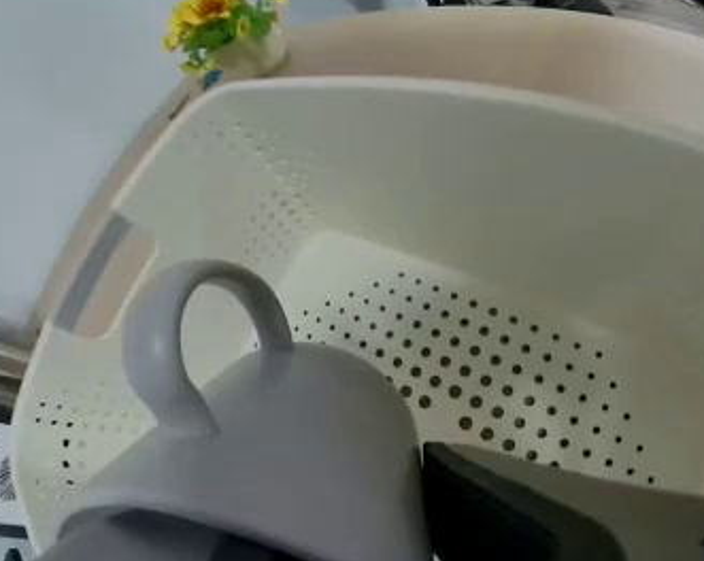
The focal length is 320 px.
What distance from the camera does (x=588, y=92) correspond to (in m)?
0.259

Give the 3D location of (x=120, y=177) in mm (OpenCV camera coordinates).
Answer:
(-488, -214, 599)

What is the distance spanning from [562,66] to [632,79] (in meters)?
0.083

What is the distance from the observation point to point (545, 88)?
0.919 ft

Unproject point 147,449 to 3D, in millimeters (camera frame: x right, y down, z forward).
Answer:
(-58, 46, 77)

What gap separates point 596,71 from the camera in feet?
0.875

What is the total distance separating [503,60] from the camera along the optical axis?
12.61 inches

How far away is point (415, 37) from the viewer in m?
0.401

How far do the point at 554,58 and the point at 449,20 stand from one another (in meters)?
0.187

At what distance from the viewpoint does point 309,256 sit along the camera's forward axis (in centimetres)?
29.2

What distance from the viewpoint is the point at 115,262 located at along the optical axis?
46.0 centimetres

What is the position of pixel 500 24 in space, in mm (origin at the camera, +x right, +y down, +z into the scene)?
(196, -365, 352)

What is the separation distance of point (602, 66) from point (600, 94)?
0.059 metres

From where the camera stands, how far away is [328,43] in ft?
1.571

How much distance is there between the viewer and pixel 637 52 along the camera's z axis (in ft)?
0.844
